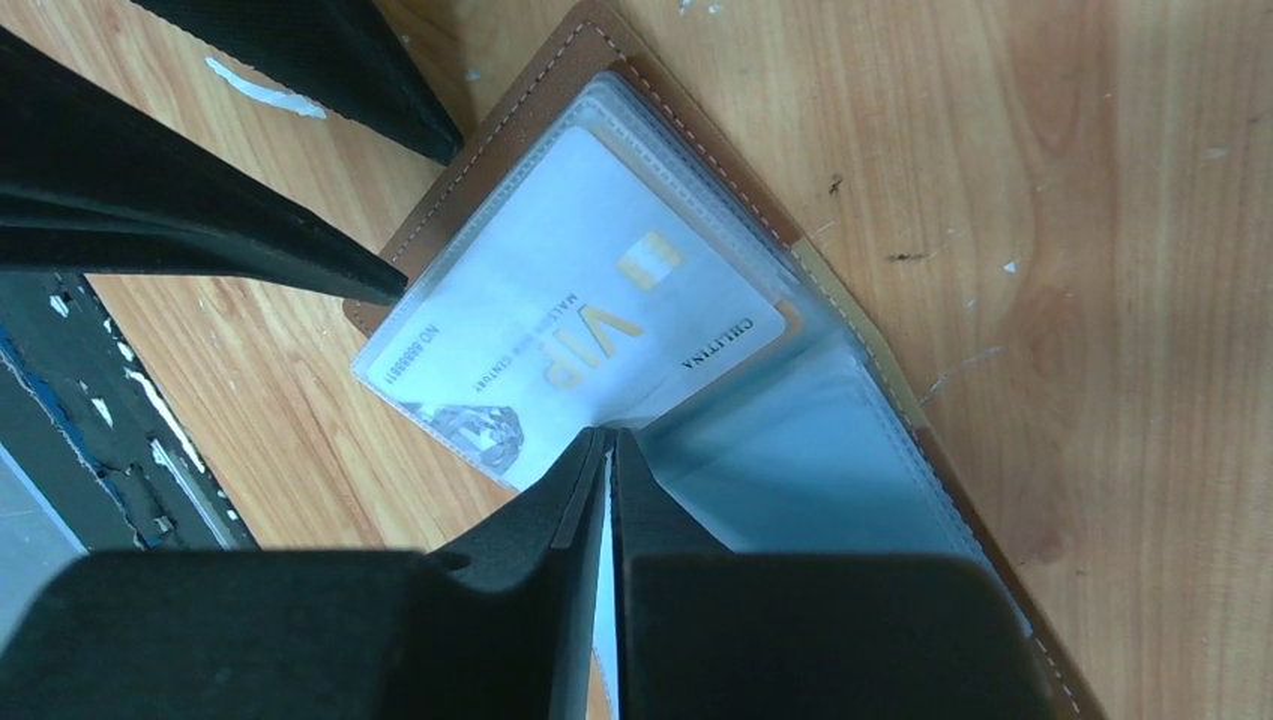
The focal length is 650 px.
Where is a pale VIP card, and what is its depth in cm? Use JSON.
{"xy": [590, 314], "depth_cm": 13.1}
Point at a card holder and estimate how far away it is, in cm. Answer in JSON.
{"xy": [797, 458], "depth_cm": 13.1}
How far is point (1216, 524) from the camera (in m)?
0.12
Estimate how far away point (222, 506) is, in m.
0.24
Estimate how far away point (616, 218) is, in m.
0.12
